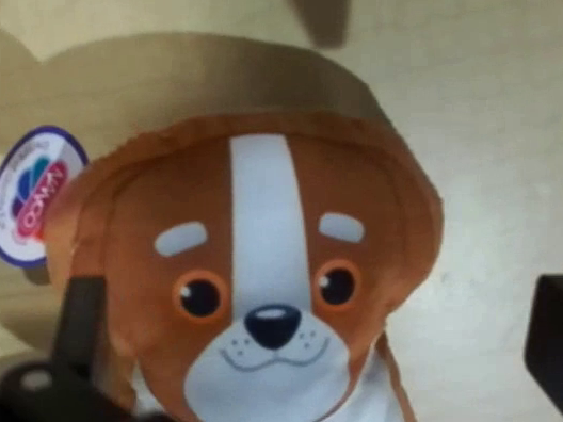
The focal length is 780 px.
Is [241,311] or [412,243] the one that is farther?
[412,243]

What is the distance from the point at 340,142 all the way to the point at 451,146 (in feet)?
0.173

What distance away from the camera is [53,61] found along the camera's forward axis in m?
0.219

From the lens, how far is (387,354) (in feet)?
0.759

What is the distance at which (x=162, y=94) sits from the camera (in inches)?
8.91

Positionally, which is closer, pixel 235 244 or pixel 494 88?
pixel 235 244

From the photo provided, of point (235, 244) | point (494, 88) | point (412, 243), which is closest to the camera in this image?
point (235, 244)

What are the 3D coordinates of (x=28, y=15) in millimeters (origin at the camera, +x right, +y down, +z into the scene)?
(-71, -55, 213)

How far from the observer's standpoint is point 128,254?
18.9cm

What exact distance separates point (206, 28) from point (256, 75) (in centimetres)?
2.0

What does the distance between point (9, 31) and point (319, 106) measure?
92 millimetres

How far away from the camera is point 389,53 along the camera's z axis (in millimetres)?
230

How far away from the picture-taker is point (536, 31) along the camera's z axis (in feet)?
0.765

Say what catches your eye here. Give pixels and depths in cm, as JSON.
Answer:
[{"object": "dog-faced toy", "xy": [257, 271], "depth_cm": 19.1}]

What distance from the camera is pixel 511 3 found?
0.229 meters

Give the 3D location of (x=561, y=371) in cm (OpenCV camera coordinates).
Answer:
(5.2, 3.0, 15.5)

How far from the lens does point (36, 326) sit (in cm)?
25.0

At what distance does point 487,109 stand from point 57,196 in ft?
0.419
